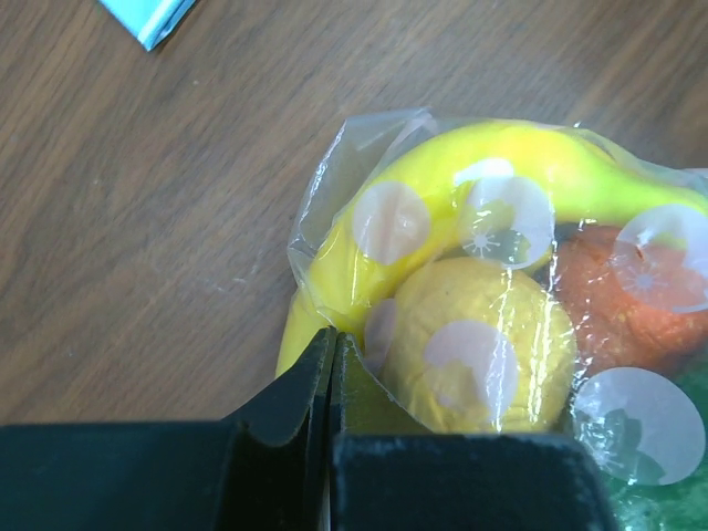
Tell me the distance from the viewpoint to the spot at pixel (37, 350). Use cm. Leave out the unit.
21.1
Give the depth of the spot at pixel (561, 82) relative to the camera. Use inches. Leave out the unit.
7.7
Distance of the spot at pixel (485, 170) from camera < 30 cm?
Yes
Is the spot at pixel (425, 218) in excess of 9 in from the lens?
No
